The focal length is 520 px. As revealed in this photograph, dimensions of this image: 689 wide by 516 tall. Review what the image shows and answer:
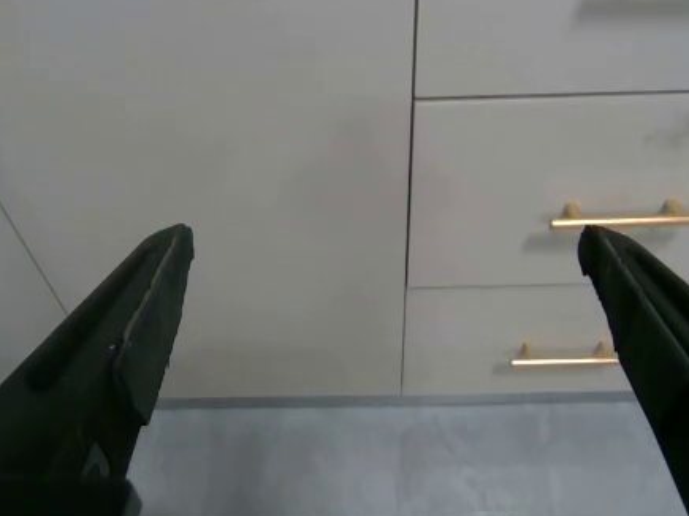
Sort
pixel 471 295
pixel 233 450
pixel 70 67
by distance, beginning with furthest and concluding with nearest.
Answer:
pixel 233 450 → pixel 471 295 → pixel 70 67

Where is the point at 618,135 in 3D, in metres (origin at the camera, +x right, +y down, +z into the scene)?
(0.238, -0.107, 0.440)

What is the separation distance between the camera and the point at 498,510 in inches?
27.59

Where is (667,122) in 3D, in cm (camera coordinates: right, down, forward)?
(27.6, -11.6, 43.1)

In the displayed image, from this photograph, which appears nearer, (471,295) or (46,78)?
(46,78)

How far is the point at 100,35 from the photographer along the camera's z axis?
396mm

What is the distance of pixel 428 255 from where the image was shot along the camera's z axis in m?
0.544

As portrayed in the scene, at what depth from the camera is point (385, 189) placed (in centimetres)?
48.8

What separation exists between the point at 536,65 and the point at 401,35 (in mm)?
110

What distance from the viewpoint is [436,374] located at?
0.696m

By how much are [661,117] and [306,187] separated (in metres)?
0.315

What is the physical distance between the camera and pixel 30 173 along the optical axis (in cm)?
49.6

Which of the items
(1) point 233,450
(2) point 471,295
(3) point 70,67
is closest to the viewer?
(3) point 70,67

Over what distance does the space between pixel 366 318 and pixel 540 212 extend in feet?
0.775

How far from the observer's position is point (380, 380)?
0.711 m

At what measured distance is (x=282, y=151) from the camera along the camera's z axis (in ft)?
1.522

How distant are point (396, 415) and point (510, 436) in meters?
0.173

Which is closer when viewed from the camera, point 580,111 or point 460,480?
point 580,111

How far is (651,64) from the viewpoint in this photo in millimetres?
397

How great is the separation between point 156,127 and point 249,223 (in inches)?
5.08

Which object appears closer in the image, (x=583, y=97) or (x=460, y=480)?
(x=583, y=97)

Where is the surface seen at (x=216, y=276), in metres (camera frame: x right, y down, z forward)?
(-0.145, 0.020, 0.585)

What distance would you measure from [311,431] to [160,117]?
1.732 feet
